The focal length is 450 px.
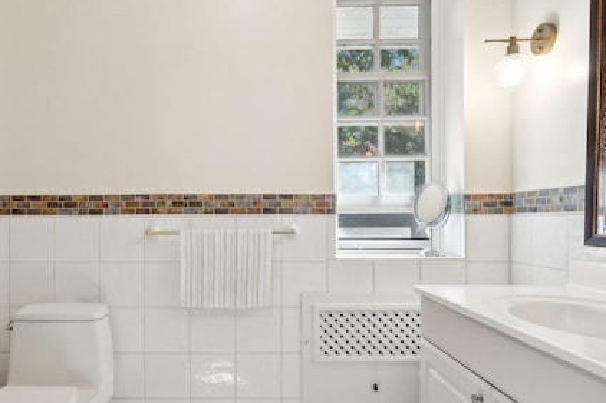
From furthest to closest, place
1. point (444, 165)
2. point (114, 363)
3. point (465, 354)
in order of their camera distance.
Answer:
point (444, 165) > point (114, 363) > point (465, 354)

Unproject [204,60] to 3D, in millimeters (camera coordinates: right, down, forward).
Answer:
(-441, -619, 1986)

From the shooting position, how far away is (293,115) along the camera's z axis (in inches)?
79.4

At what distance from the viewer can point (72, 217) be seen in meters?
1.90

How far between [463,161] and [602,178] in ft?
2.10

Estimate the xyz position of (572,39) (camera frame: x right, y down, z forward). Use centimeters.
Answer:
(94, -57, 175)

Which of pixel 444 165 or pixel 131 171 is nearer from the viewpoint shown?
pixel 131 171

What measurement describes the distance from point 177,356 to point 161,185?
2.51 ft

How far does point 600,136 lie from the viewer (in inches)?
61.0

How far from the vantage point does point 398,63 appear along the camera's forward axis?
2.38 metres

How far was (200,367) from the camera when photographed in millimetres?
1913

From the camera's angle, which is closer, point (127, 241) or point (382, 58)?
point (127, 241)

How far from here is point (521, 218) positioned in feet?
6.64

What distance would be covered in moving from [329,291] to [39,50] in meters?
1.68

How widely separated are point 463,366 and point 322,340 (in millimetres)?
757

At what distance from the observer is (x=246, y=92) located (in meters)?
2.00

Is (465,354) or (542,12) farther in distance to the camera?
(542,12)

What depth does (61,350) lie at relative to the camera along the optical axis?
1.66m

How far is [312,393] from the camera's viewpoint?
1948mm

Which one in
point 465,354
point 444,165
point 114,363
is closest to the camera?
point 465,354

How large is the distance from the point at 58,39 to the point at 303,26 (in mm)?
1088

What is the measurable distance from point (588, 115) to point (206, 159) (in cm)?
141

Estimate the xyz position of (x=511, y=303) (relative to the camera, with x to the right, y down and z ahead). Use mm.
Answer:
(596, 298, 1356)
